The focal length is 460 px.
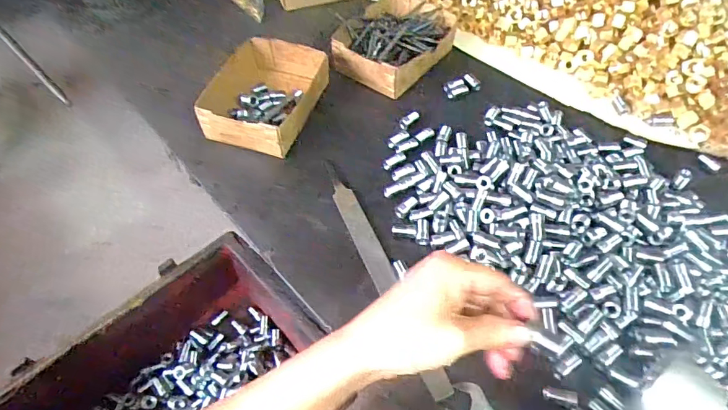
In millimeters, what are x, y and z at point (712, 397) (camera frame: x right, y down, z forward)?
(183, 101, 243)

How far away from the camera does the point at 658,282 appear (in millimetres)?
460

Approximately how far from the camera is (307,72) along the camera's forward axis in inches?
25.84

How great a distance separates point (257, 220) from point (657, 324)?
420mm

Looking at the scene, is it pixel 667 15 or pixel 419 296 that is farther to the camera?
pixel 667 15

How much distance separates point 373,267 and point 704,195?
401 millimetres

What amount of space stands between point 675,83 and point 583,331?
403 mm

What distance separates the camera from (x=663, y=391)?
0.248 m

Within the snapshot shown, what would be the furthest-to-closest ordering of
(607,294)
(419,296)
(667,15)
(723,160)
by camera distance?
(667,15) → (723,160) → (607,294) → (419,296)

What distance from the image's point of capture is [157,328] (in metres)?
0.597

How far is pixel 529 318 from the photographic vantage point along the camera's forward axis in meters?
0.304

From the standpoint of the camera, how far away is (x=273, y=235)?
0.517 meters

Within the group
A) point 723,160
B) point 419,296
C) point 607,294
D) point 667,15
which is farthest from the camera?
point 667,15

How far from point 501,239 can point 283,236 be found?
0.235 metres

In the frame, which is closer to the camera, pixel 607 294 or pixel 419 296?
pixel 419 296

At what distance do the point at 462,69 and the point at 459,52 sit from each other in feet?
0.148

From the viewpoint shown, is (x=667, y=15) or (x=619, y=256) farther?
(x=667, y=15)

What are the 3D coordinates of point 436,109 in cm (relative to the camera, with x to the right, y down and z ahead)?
(10.0, -13.2, 63.7)

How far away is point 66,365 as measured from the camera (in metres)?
0.502

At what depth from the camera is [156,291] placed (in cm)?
57.7

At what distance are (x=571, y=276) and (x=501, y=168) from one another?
13.5 cm

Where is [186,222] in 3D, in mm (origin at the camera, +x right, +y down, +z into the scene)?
(-563, 54, 1464)

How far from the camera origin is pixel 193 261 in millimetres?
614
